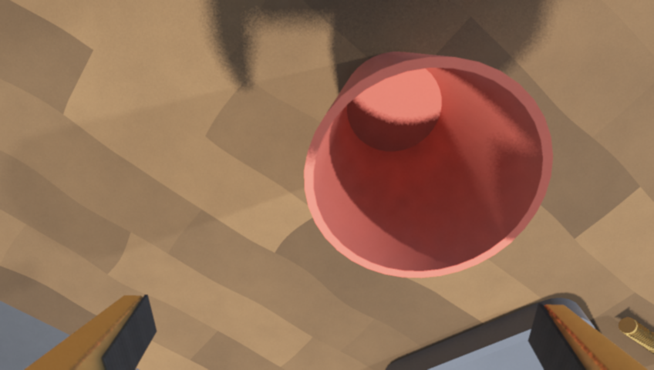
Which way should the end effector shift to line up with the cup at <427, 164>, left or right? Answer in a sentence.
For the cup at <427, 164>, it's right.
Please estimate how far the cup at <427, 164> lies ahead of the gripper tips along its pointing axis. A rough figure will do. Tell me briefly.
98 millimetres along the approach axis.
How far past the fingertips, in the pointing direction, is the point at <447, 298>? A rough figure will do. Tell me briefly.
Still 129 millimetres.
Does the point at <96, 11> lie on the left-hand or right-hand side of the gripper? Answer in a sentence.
I'm going with left.
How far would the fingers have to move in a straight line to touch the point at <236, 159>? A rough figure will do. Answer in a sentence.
The fingertips are 139 millimetres from the point at <236, 159>.
